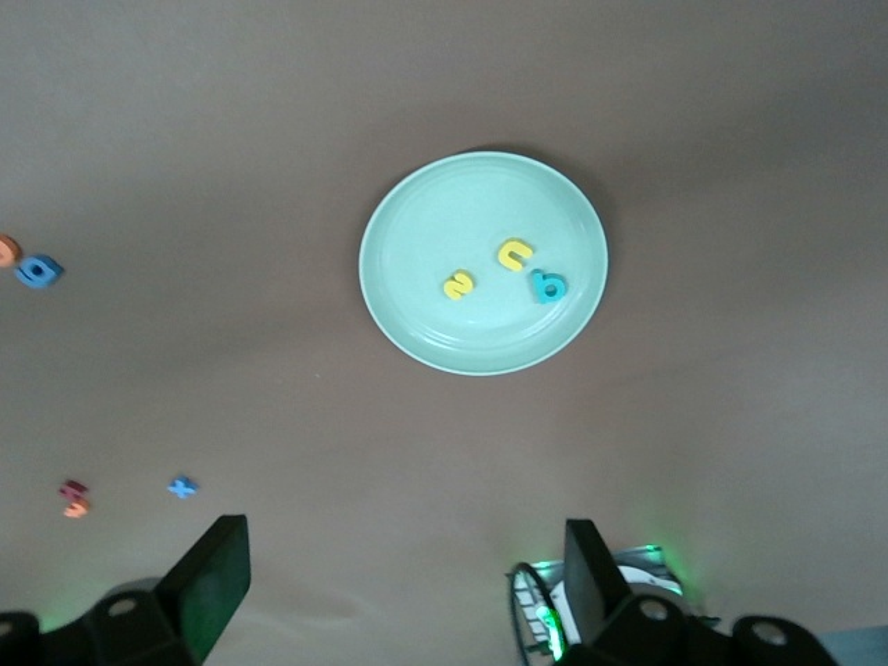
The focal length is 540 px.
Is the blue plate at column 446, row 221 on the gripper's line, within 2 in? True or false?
false
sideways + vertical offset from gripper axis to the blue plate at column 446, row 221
right: 0.5 in / up: 4.7 in
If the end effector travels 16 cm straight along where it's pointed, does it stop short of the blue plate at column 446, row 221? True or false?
true
